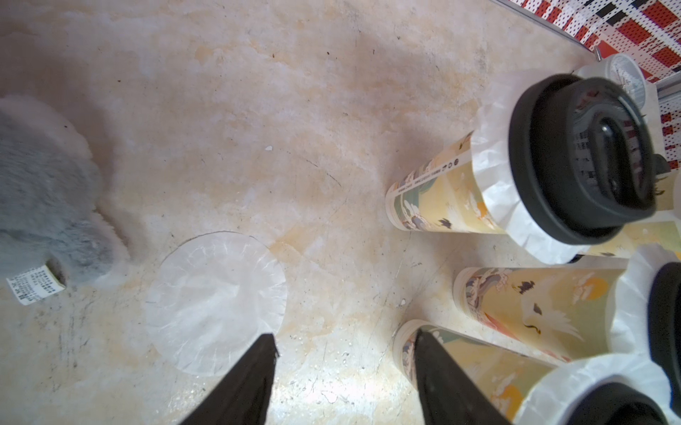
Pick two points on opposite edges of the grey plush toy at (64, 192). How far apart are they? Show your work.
True size ≈ 11.7 cm
Endpoints: (64, 117), (64, 276)
Size in the image = 276 - 117 = 159 px
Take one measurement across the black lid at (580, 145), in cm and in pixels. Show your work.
True size ≈ 8.4 cm
Endpoints: (573, 75), (590, 244)
Size in the image = sqrt((590 - 573)^2 + (244 - 75)^2) = 170 px
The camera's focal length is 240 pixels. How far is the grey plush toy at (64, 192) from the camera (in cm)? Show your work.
Depth = focal length * true size / size in the image = 240 * 11.7 / 159 = 17.7 cm
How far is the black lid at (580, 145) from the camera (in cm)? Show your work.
Depth = focal length * true size / size in the image = 240 * 8.4 / 170 = 11.9 cm
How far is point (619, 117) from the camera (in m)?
0.12
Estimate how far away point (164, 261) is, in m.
0.21
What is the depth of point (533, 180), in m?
0.12
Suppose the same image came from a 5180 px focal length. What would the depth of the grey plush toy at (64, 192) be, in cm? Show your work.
Depth = focal length * true size / size in the image = 5180 * 11.7 / 159 = 381.2 cm
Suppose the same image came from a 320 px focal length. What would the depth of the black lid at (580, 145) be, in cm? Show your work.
Depth = focal length * true size / size in the image = 320 * 8.4 / 170 = 15.8 cm
